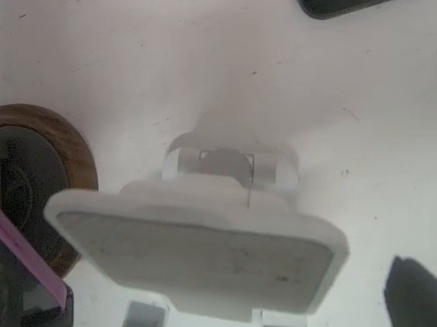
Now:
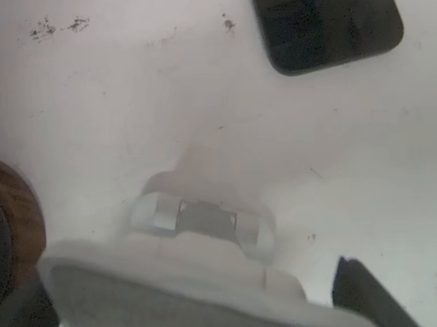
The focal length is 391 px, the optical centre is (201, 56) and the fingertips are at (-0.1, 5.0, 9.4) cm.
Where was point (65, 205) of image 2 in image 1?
[112, 148]
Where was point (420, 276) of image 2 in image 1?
out of view
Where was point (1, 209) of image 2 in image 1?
[56, 152]
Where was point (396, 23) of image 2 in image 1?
out of view
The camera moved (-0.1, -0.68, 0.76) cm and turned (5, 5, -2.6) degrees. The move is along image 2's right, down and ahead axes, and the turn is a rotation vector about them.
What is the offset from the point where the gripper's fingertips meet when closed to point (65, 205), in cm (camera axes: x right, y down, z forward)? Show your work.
In image 1: (112, 148)
Lens distortion: small, but non-square pixels can throw off triangulation
Estimated depth ≈ 19.0 cm
Right of the camera ≈ -6.6 cm
Down from the camera ≈ 6.8 cm
Offset = (right, down, depth) - fingertips = (-6.6, 6.8, 19.0) - (-0.1, 5.0, 9.4) = (-6.5, 1.8, 9.6) cm
Is that point where the fingertips would close? no
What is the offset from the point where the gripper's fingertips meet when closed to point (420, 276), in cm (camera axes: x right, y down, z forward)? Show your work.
In image 1: out of view, so can't triangulate
Estimated depth ≈ 17.5 cm
Right of the camera ≈ 9.8 cm
Down from the camera ≈ 9.3 cm
Offset = (right, down, depth) - fingertips = (9.8, 9.3, 17.5) - (-0.1, 5.0, 9.4) = (9.9, 4.3, 8.1) cm
Is that point where the fingertips would close? no
